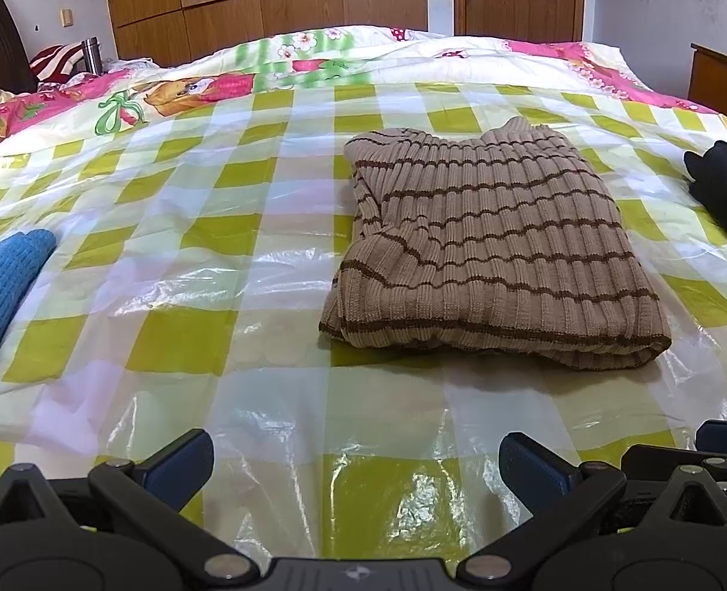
Quick one: the bed at (233, 287) or the spot at pixel (391, 300), which is farther out from the camera? Answer in a sentence.
Seen from the camera, of the spot at pixel (391, 300) and the bed at (233, 287) the further one is the bed at (233, 287).
Quick one: the folded striped sweater at (489, 240) or the spot at pixel (682, 242), which is farther out from the camera? Answer in a sentence.
Seen from the camera, of the spot at pixel (682, 242) and the folded striped sweater at (489, 240) the further one is the spot at pixel (682, 242).
Quick one: the spot at pixel (25, 87) or the spot at pixel (332, 358), which is farther out from the camera? Answer in a sentence.
Seen from the camera, of the spot at pixel (332, 358) and the spot at pixel (25, 87) the further one is the spot at pixel (25, 87).
Quick one: the spot at pixel (354, 391) or the spot at pixel (723, 190), which is farther out from the camera? Answer in a sentence.
Seen from the camera, of the spot at pixel (723, 190) and the spot at pixel (354, 391) the further one is the spot at pixel (723, 190).
How far is the folded striped sweater at (489, 240) to the spot at pixel (332, 358)? Roughly is fine. Answer in a sentence.
The folded striped sweater at (489, 240) and the spot at pixel (332, 358) sit about 11 cm from each other.
